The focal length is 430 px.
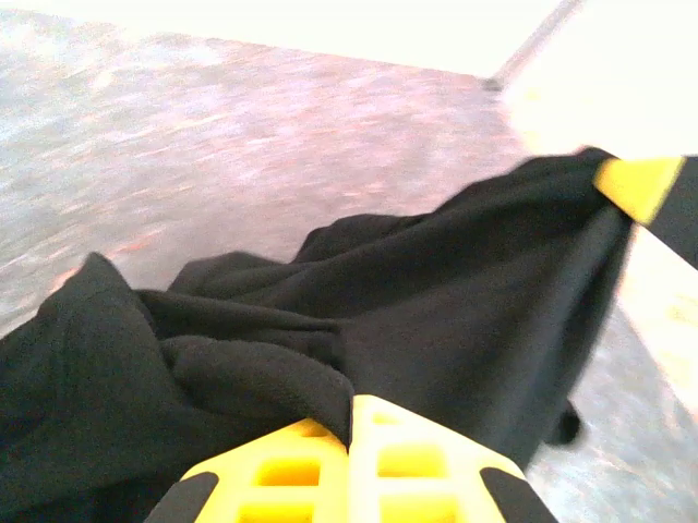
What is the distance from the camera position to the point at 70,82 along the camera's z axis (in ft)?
1.182

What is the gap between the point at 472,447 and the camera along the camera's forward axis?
0.070m

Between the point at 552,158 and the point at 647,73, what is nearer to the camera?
the point at 552,158

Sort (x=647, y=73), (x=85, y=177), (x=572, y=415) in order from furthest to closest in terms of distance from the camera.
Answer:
1. (x=647, y=73)
2. (x=572, y=415)
3. (x=85, y=177)

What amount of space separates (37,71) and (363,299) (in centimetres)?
33.7

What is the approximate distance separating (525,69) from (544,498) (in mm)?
674

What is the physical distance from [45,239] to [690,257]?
0.382 metres

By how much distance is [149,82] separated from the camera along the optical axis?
1.310 ft

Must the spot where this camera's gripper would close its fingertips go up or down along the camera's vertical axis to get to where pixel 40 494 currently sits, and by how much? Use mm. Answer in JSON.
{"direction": "down", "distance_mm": 50}

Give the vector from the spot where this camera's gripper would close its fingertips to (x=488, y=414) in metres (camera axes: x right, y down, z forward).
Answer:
(0.051, 0.020, 0.061)

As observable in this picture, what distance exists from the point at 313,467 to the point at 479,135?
2.109 ft

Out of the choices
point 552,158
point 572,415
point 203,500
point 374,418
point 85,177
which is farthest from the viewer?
point 572,415

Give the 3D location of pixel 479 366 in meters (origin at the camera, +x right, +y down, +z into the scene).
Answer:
(0.055, 0.042, 0.173)

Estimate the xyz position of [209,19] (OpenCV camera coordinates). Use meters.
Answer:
(-0.148, -0.269, 0.470)

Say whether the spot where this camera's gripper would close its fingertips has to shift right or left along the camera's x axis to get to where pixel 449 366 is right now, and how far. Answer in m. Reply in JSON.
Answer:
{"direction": "right", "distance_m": 0.043}

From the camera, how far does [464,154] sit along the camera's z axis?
0.594m

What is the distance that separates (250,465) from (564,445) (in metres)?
0.461

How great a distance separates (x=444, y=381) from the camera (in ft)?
0.563

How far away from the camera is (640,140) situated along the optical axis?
62.7 centimetres

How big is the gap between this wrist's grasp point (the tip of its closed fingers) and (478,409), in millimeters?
82

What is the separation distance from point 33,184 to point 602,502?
1.880 ft

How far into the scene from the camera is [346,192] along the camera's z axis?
0.451 meters

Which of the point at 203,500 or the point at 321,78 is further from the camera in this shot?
the point at 321,78

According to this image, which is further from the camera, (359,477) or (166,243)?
(166,243)

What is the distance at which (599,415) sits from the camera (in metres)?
0.475

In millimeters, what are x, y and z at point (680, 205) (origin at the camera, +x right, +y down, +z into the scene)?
(158, -27, 199)

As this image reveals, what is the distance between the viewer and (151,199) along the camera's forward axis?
1.133ft
